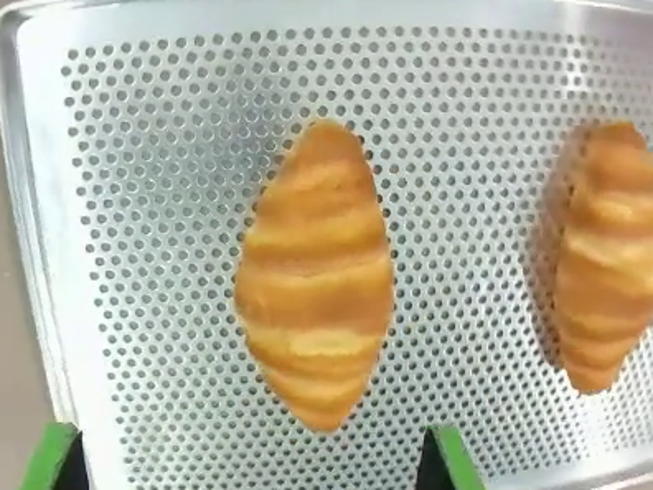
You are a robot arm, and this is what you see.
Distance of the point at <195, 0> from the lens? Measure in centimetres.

~24.2 centimetres

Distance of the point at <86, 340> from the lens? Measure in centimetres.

~28.1 centimetres

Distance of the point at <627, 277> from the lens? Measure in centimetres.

~26.3 centimetres

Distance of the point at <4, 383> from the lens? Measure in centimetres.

~28.4 centimetres

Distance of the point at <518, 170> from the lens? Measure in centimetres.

~28.8 centimetres

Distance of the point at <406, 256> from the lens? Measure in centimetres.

~29.3 centimetres

